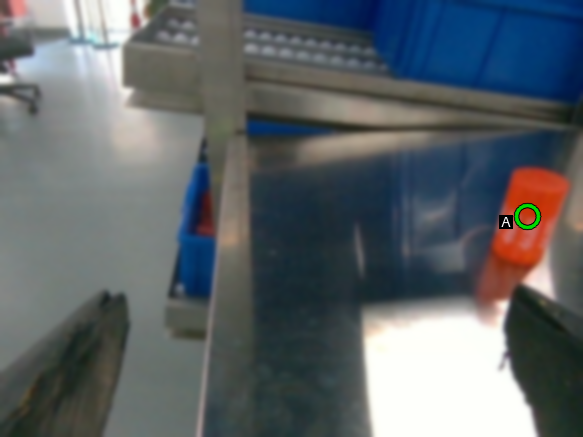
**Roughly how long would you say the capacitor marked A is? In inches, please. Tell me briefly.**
4 in or so.

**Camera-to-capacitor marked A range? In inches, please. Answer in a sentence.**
Its depth is about 16 in.

